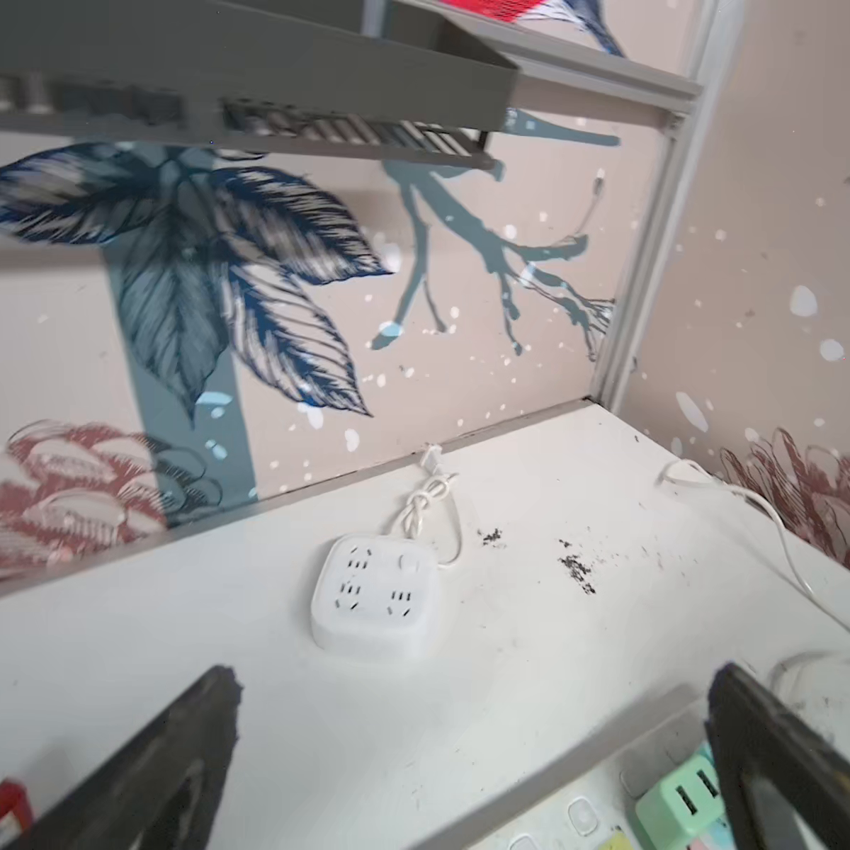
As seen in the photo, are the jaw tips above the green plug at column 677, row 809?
yes

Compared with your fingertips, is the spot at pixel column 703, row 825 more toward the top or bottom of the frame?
bottom

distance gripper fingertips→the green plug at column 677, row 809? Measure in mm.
about 245 millimetres

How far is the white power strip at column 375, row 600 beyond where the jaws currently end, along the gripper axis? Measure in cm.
about 22.3 centimetres

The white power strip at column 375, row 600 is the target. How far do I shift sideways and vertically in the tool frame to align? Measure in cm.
7.3 centimetres left / 21.2 centimetres down

